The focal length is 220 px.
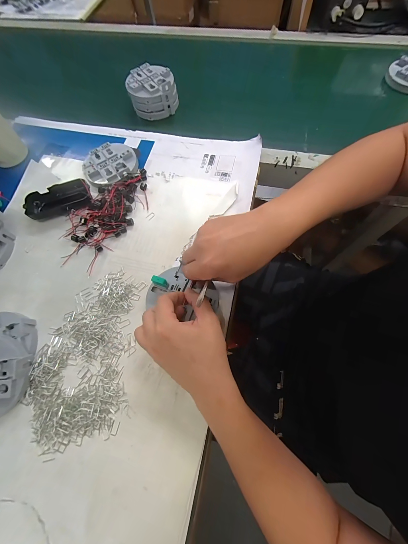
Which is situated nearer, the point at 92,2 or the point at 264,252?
the point at 264,252

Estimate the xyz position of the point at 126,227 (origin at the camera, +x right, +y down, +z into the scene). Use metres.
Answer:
(-0.135, -0.078, 0.379)

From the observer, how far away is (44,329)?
1.056ft

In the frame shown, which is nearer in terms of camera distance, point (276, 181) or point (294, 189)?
point (294, 189)

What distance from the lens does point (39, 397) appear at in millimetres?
285

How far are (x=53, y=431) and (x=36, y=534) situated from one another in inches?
3.73

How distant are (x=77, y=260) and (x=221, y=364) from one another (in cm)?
28.7

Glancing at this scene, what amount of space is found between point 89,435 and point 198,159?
1.556 ft

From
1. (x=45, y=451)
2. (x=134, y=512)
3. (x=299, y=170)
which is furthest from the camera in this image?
(x=299, y=170)

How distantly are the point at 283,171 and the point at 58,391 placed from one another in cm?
51.5

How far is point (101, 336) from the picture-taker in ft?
1.018

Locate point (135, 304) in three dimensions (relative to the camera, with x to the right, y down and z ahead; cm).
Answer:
(-10.4, 4.9, 32.9)

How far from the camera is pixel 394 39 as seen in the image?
1.764 feet

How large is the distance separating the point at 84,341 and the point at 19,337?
0.087 m

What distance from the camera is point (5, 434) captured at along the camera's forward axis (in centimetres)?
27.3

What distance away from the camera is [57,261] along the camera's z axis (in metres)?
0.363

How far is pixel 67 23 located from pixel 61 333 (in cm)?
94.9

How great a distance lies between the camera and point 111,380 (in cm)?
29.1

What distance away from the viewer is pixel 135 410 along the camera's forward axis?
0.278m

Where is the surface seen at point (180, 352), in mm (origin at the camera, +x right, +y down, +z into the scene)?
(-25, 85, 228)

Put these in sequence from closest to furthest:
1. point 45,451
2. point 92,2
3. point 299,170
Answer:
point 45,451 → point 299,170 → point 92,2

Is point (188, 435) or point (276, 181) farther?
point (276, 181)

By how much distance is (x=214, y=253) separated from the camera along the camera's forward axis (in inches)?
9.05
